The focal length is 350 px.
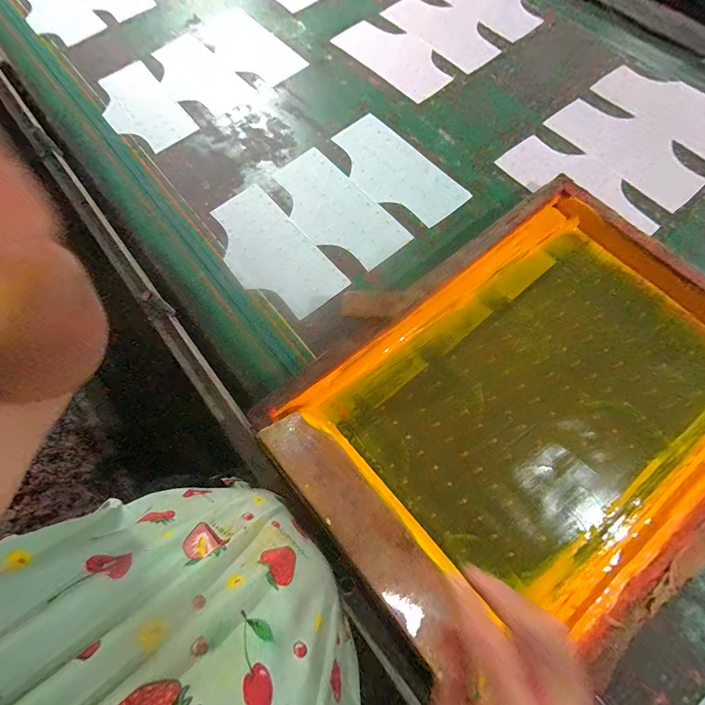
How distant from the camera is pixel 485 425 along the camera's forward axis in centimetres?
53.2

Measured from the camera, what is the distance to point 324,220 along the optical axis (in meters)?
0.680

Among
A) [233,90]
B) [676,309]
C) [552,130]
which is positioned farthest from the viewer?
[233,90]

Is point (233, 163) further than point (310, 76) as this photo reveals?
No

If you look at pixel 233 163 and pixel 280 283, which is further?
pixel 233 163

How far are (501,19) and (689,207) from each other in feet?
2.139

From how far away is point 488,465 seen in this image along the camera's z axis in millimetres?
515

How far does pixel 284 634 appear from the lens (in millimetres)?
300

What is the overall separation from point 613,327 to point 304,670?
636mm

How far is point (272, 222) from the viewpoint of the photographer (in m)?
0.690

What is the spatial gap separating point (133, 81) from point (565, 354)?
1.172 meters

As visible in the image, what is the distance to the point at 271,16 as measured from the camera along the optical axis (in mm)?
924

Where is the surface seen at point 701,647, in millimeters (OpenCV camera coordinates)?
(433, 367, 431)

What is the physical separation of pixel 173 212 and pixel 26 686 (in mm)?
728

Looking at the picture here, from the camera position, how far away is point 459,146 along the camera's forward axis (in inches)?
28.73

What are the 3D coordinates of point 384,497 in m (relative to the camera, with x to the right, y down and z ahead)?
(0.044, 0.203, 0.487)

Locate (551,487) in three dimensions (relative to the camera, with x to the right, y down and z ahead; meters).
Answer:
(0.288, 0.194, 0.501)

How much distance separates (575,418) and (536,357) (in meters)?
0.107

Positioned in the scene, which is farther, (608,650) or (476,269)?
(476,269)

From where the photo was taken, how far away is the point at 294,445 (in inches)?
18.84

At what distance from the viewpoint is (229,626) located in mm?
268

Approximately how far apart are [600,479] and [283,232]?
0.672 metres

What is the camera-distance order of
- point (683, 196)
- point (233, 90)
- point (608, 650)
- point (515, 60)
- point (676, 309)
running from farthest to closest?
1. point (233, 90)
2. point (515, 60)
3. point (683, 196)
4. point (676, 309)
5. point (608, 650)
